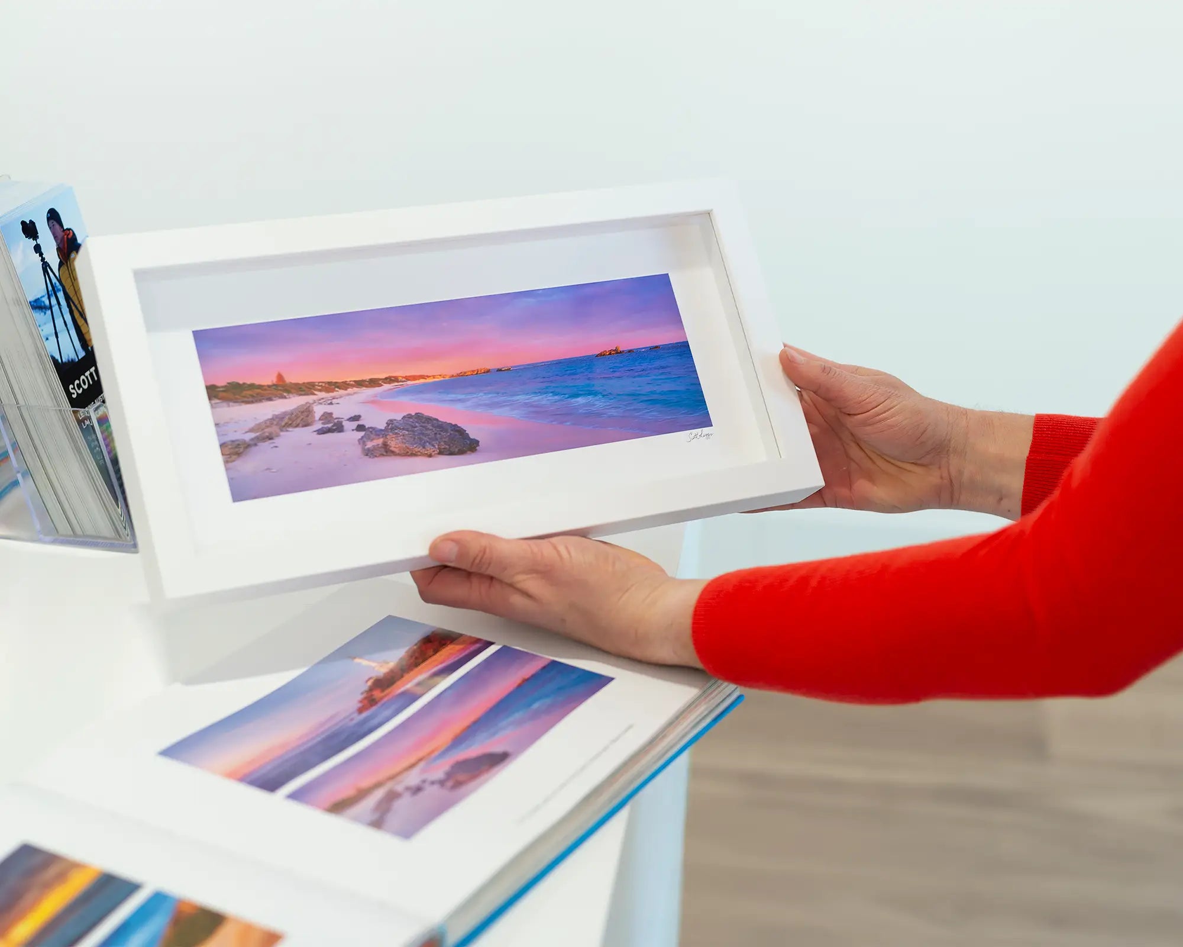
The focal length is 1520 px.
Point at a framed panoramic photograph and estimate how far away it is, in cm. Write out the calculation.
Position in the image: (440, 377)
Edges: (115, 407), (777, 348)
Size in pixels = sqrt((777 - 115)^2 + (407 - 348)^2) = 665 px
Actual size ≈ 44.8 cm
Distance from the camera = focal length * actual size / size in pixels = 1520 * 44.8 / 665 = 102.4 cm
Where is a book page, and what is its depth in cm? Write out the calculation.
Position in the image: (378, 747)
Edges: (38, 780), (700, 690)
Size in pixels = sqrt((700 - 38)^2 + (780 - 690)^2) = 668 px
Actual size ≈ 38.1 cm
Distance from the camera = focal length * actual size / size in pixels = 1520 * 38.1 / 668 = 86.7 cm
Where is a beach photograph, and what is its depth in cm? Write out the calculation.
Position in the image: (448, 383)
Edges: (210, 412), (689, 355)
Size in pixels = sqrt((689 - 210)^2 + (412 - 355)^2) = 482 px
Actual size ≈ 32.9 cm
Distance from the camera = focal length * actual size / size in pixels = 1520 * 32.9 / 482 = 103.8 cm
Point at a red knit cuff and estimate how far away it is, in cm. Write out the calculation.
Position in the image: (712, 628)
Edges: (711, 579), (713, 676)
Size in pixels = sqrt((713 - 711)^2 + (676 - 579)^2) = 97 px
Actual size ≈ 5.9 cm
Distance from the camera = focal length * actual size / size in pixels = 1520 * 5.9 / 97 = 92.5 cm
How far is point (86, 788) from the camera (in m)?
0.829
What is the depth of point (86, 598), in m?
1.028
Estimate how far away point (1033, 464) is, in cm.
120.2
